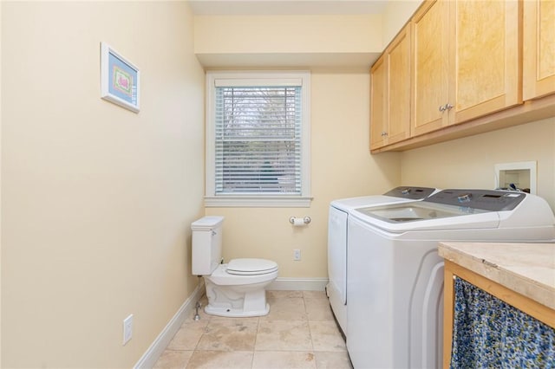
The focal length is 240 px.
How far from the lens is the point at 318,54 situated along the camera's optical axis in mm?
2182

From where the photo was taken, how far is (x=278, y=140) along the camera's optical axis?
2502 mm

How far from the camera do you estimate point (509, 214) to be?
102cm

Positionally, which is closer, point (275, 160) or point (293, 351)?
point (293, 351)

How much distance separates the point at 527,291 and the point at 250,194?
2090 mm

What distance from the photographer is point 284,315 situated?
6.62 feet

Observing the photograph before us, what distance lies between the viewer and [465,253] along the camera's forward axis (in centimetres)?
79

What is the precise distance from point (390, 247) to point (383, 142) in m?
1.38

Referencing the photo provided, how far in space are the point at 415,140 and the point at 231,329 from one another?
1.93 metres

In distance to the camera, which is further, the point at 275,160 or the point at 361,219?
the point at 275,160

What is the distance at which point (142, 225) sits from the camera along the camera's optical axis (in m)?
1.36

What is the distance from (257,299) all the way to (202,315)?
1.57ft

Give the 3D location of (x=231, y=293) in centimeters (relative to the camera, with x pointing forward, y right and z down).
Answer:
(205, -39, 91)

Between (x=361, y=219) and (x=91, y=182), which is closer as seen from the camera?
(x=91, y=182)

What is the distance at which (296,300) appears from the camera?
7.50 ft

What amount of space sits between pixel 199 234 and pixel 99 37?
1.36 meters

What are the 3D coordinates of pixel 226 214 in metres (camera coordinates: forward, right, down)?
(2.49, -0.52, 0.31)

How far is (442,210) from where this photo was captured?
127 centimetres

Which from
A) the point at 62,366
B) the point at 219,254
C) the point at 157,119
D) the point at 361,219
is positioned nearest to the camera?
the point at 62,366

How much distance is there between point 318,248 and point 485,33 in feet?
6.55

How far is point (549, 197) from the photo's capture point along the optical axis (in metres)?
1.14

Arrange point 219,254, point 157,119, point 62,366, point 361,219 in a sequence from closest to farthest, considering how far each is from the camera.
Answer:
point 62,366
point 361,219
point 157,119
point 219,254

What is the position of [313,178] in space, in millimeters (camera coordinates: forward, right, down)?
(2486, 366, -66)
